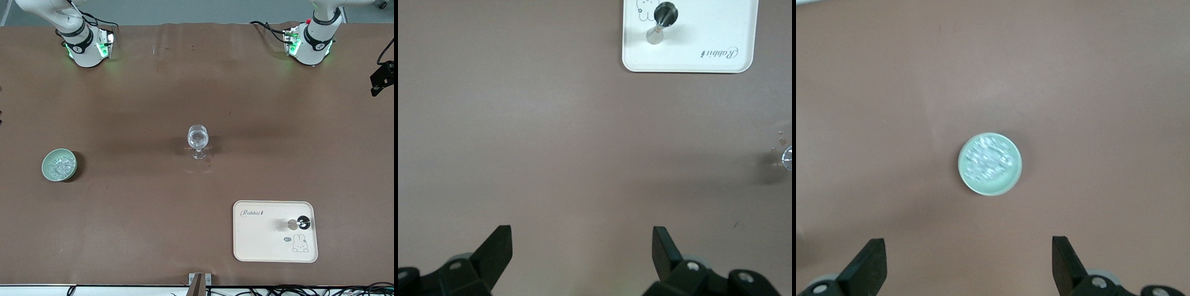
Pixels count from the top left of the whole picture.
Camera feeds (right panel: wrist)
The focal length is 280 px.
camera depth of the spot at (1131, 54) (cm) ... 67
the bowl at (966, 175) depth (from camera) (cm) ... 62
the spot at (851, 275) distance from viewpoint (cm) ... 11
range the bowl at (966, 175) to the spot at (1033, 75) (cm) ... 28
